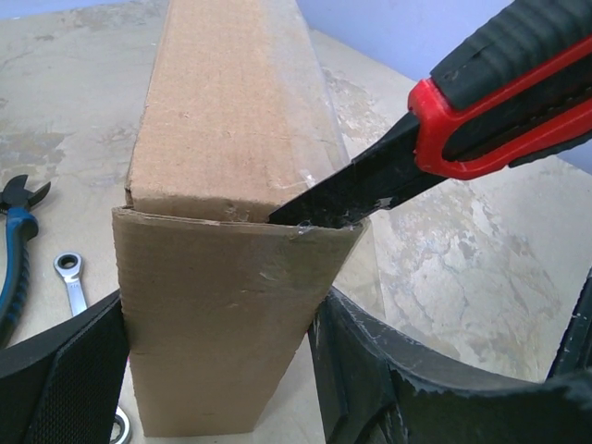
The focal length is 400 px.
Prompt: From the viewpoint of the camera, is the box at (229,139) to the right or left of the pliers at (17,264)?
Response: right

Prompt: The gripper won't move. Which way, right or left in this image, does the small ratchet wrench at (70,278) have to travel to get in line with it?
Response: right

Prompt: Hey, in this wrist-cam shot, is the pliers at (17,264) down or up from the box at (229,139)?
Response: down

Prompt: Assuming the small ratchet wrench at (70,278) stays put, should the box at (229,139) be carried down or up in the picture to reach it?
Response: down

Prompt: is the box at (229,139) closer to the camera than the small ratchet wrench at (70,278) or farther? one word please
Response: closer

Prompt: Is the pliers at (17,264) positioned nearer to the camera than the box at (229,139), or farther away from it? Answer with closer or farther.
Response: farther

